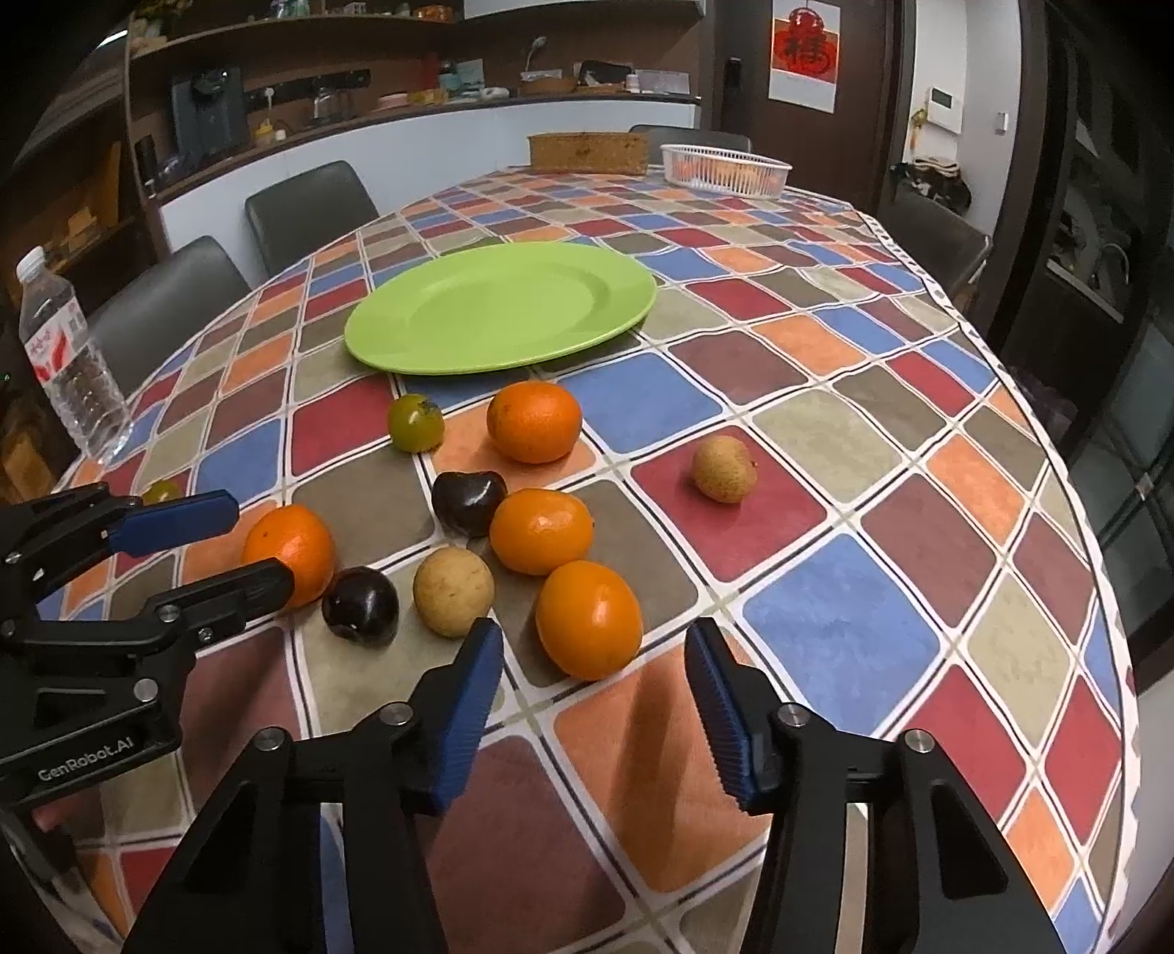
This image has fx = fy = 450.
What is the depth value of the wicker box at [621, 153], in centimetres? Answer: 73.7 centimetres
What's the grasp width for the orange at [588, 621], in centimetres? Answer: 3.1 centimetres
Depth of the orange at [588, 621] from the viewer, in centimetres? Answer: 12.6 centimetres
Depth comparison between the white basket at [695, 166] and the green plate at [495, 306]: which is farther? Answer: the white basket
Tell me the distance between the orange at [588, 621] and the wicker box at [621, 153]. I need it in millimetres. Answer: 986 millimetres
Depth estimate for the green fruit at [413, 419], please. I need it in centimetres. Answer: 19.2 centimetres
